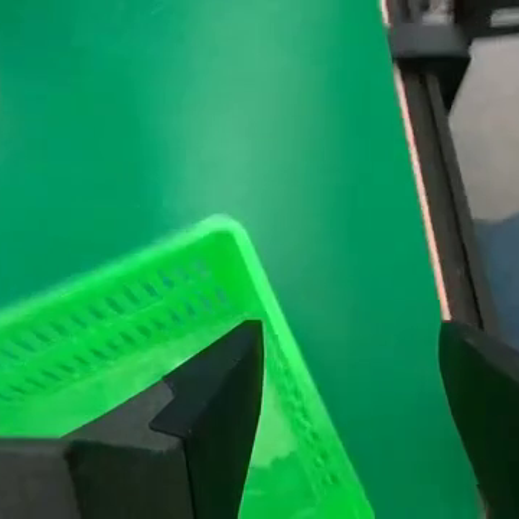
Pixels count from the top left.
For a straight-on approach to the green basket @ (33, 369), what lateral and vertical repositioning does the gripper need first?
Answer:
left: 117 mm, then down: 46 mm
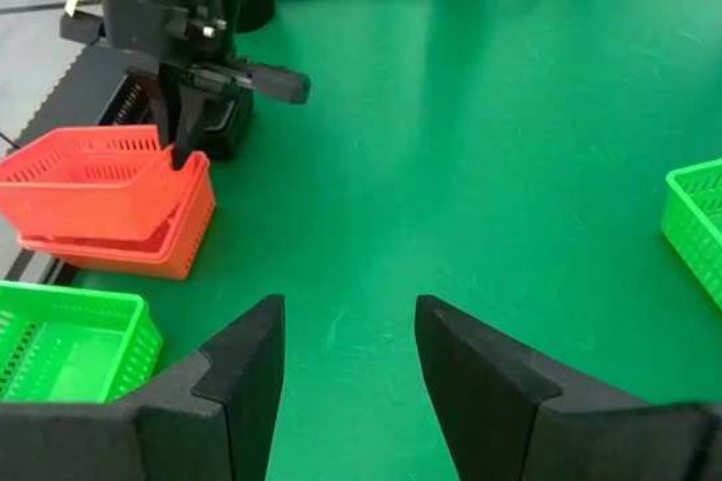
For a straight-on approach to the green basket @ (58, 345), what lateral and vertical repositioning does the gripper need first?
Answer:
left: 236 mm, then down: 159 mm
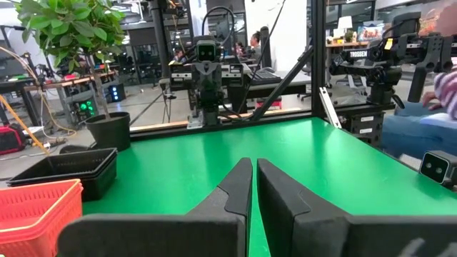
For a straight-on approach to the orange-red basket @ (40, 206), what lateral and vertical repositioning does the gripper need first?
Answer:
left: 324 mm, then down: 192 mm
